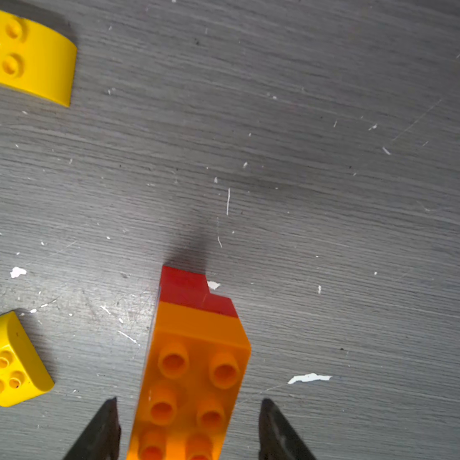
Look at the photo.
### how far is the long orange brick at 188,403 off the gripper centerline, left or right, in cm? Reply in plain English.
The lateral move that lines the hand up with the long orange brick at 188,403 is 0.2 cm left.

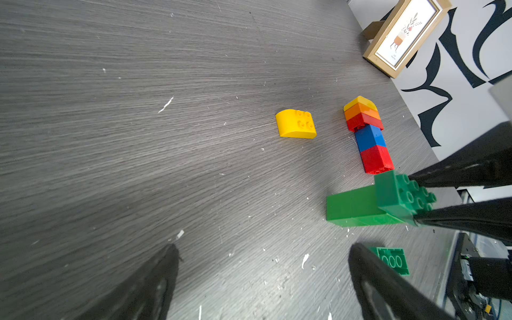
### how far is the paler green block at 352,207 off the gripper centerline, left or right, in cm? Reply in plain English.
The lateral move that lines the hand up with the paler green block at 352,207 is 10.3 cm right.

